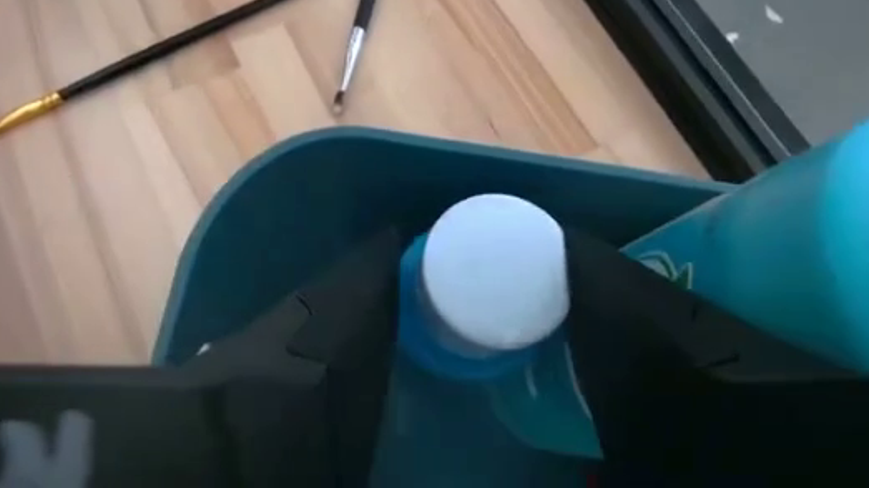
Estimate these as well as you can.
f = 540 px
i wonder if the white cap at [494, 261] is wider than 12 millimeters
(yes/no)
Yes.

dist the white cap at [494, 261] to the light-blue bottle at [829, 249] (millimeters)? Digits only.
46

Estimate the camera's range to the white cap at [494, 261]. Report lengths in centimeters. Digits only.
9.0

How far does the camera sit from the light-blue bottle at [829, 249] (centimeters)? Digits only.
6.3

